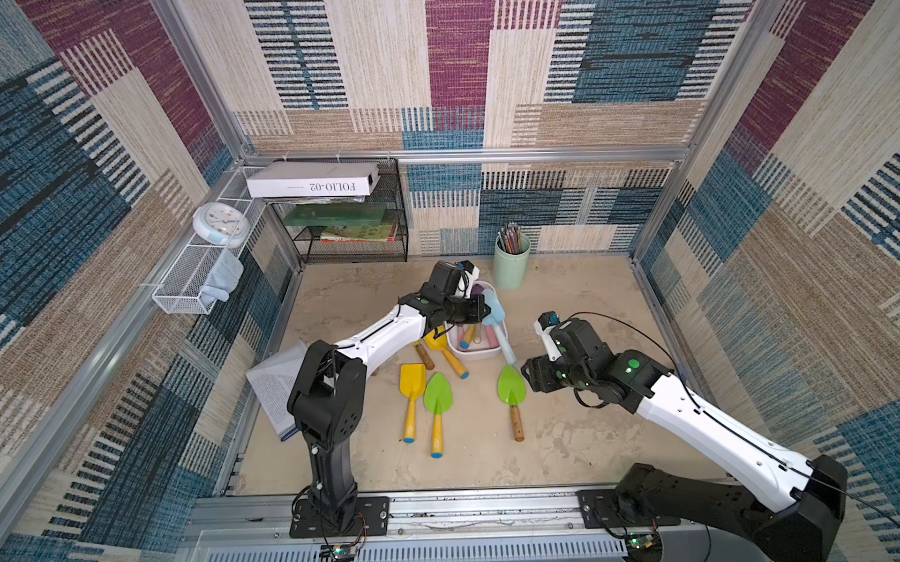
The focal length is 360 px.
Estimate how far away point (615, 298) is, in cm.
112.4
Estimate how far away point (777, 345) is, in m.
0.736
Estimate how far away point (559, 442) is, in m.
0.848
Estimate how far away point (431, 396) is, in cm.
91.5
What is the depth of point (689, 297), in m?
1.015
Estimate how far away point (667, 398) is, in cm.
49.0
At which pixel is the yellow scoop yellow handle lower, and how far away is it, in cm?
(412, 377), 93.5 cm
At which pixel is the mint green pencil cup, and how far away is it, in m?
(509, 269), 1.090 m
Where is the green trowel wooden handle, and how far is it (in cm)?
(511, 388), 93.2 cm
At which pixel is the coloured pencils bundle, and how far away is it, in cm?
(509, 235), 104.7 cm
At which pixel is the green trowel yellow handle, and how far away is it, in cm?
(438, 396), 91.8 cm
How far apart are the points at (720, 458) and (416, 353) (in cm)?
69.9
